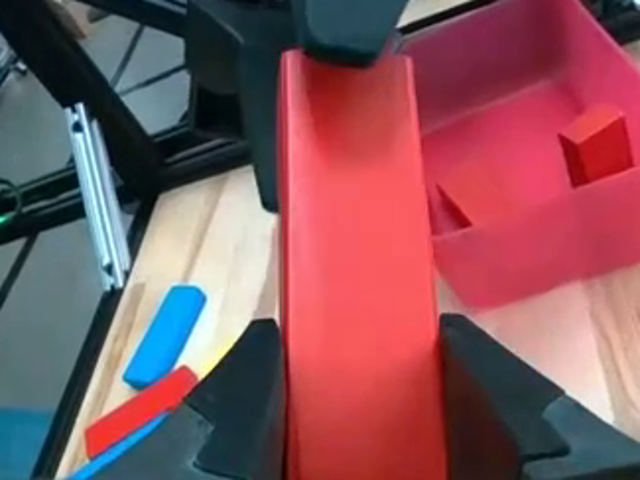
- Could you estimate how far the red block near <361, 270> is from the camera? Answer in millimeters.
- 103 mm
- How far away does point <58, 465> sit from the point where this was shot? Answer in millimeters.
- 389 mm
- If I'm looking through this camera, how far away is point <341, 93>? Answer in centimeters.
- 11.4 cm
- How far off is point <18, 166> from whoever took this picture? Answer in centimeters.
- 289.5 cm
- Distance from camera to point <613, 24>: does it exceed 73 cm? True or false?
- false
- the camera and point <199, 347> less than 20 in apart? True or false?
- true
